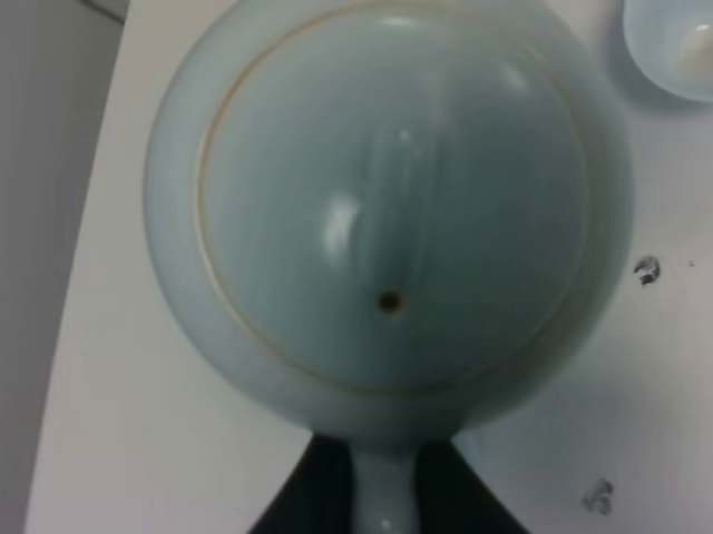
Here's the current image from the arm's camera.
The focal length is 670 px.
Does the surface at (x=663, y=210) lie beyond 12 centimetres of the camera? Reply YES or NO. YES
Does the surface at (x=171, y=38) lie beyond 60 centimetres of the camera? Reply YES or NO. NO
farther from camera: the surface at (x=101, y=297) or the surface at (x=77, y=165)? surface at (x=77, y=165)
